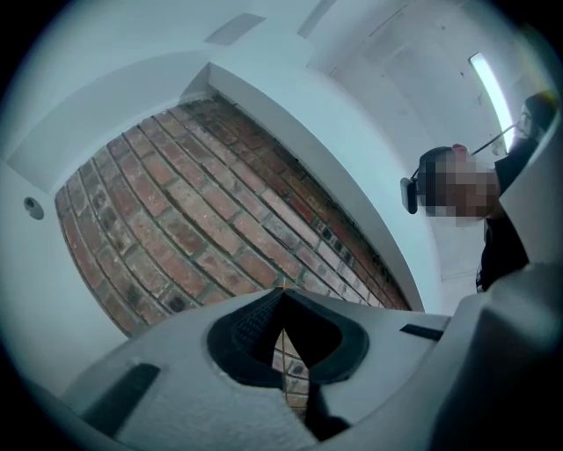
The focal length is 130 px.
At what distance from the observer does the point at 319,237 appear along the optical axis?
428 mm

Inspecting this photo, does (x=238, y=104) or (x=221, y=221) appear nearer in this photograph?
(x=221, y=221)

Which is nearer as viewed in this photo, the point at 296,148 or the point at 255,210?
the point at 255,210

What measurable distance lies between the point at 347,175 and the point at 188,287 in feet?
1.647

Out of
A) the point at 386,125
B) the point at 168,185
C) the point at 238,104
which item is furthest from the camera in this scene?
the point at 386,125

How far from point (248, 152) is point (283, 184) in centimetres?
15.6

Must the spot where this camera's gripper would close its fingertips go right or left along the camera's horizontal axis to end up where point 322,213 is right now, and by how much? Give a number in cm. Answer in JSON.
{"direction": "right", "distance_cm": 14.1}

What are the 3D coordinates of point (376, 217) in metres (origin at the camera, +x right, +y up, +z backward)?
(0.326, 0.025, -0.398)

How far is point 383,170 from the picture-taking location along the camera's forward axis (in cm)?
56.3

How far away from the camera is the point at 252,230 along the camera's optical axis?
1.096 ft

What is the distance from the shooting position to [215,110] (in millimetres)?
384

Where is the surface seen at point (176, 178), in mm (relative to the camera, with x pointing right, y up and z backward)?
(-263, 116, -275)

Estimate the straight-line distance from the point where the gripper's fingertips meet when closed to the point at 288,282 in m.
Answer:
0.247

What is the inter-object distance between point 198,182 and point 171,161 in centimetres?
10.4

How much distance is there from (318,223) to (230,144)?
15.39 inches

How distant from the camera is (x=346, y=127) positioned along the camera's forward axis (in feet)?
1.627

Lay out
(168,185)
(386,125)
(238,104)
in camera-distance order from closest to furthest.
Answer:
(168,185), (238,104), (386,125)

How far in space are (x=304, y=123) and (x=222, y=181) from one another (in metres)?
0.287

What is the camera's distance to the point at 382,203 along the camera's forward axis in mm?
424

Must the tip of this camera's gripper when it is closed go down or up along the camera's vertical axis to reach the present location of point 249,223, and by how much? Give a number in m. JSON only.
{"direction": "up", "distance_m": 0.056}

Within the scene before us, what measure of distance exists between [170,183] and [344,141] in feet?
1.878

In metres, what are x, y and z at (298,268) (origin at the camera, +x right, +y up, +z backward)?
(0.050, -0.124, -0.361)

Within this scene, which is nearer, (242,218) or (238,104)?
(242,218)

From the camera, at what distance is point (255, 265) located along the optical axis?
31.0 cm

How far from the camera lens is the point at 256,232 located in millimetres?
336

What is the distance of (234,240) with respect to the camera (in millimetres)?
305

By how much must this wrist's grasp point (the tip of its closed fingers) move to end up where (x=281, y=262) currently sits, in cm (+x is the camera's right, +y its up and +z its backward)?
(-0.7, -4.6, -23.3)
